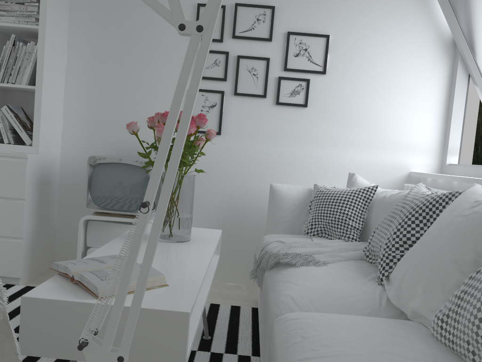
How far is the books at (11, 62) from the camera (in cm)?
279.3
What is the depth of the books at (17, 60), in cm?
277.7
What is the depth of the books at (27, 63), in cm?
279.1
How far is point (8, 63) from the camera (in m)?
2.741
